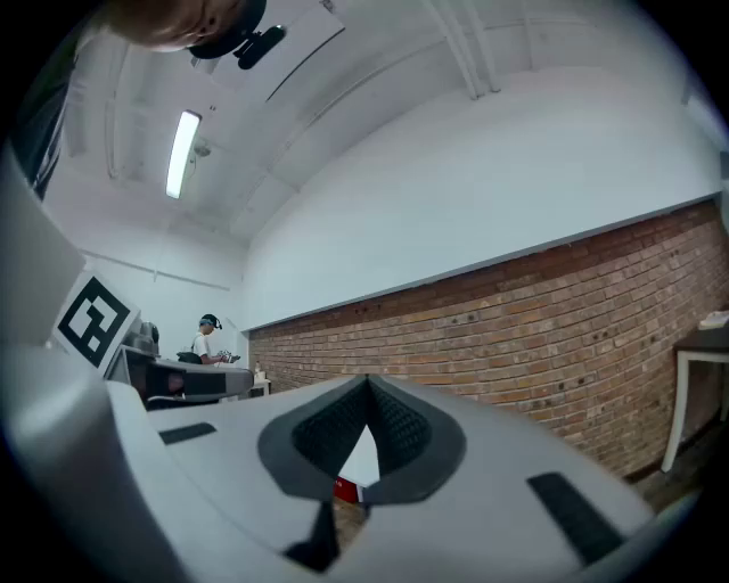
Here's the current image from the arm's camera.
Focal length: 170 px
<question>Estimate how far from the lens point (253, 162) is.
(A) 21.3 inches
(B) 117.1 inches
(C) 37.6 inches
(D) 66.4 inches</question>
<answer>D</answer>
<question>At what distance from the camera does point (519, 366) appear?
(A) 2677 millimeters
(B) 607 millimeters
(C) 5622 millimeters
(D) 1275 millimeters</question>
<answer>B</answer>
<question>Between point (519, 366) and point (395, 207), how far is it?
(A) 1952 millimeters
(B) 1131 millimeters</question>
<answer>B</answer>
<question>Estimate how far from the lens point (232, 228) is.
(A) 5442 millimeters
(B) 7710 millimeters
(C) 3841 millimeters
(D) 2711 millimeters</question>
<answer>D</answer>
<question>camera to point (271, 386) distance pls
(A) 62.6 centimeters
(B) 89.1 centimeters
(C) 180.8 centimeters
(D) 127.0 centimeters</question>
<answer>C</answer>
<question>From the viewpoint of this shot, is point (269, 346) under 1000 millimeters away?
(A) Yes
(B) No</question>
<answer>B</answer>
